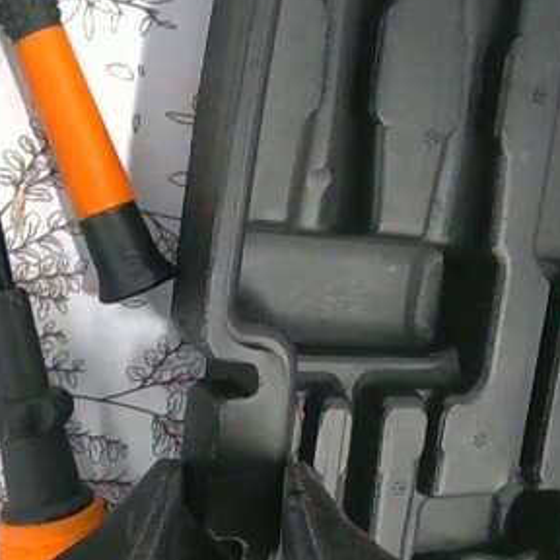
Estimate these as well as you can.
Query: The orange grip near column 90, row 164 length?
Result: 0.033 meters
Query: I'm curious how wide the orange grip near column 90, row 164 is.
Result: 0.010 meters
